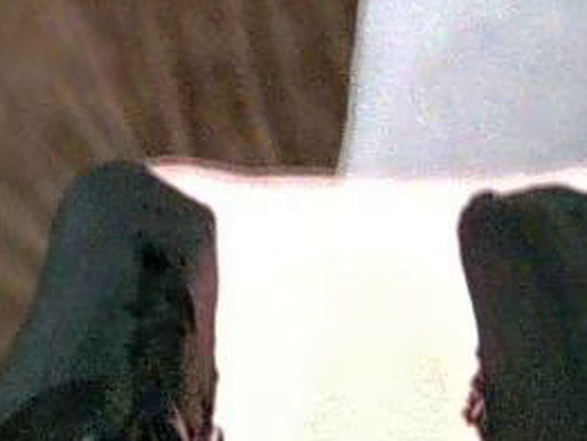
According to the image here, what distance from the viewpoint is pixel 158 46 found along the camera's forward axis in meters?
0.59

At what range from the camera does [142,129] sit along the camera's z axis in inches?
23.63

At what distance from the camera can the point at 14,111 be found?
1.934 ft

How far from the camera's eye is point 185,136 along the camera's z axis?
59.8 centimetres

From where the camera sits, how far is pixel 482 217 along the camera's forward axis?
0.329 feet

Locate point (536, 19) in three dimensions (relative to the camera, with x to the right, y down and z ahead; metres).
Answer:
(0.105, -0.087, 0.391)

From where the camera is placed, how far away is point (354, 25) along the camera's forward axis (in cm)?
54.6

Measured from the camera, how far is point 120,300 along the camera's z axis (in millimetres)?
70

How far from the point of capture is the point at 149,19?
586 millimetres

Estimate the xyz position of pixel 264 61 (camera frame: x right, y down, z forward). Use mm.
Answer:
(-18, -100, 572)

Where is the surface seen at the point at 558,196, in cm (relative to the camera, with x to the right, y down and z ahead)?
(2.6, -0.2, 9.2)

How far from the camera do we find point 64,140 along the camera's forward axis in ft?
1.96
